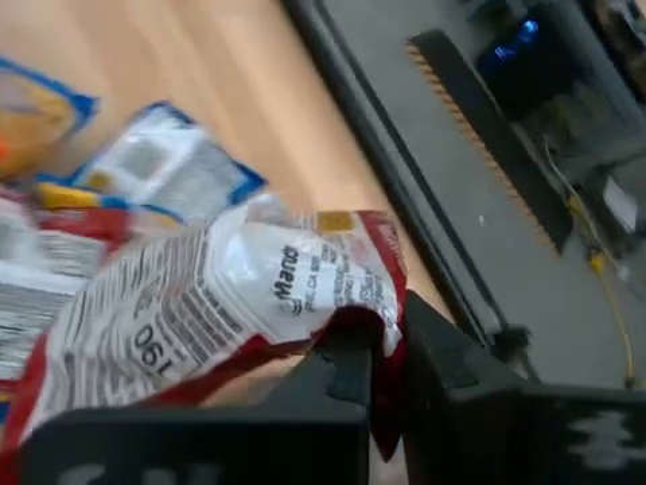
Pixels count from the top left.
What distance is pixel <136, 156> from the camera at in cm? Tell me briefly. The z-distance from the camera to pixel <136, 156> is 30.3 centimeters.
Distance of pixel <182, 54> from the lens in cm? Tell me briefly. By my estimate, pixel <182, 54> is 41.9 centimeters from the camera.
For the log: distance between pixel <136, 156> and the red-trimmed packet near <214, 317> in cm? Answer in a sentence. As the crow flies, pixel <136, 156> to the red-trimmed packet near <214, 317> is 24.9 centimeters.
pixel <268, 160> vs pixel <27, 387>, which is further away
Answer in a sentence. Of pixel <268, 160> and pixel <27, 387>, the one with the larger depth is pixel <268, 160>.
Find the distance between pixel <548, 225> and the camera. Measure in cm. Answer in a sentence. From where the picture was taken, pixel <548, 225> is about 250.1 centimeters away.
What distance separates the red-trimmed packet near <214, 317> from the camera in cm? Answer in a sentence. The red-trimmed packet near <214, 317> lies at roughly 9.1 centimeters from the camera.
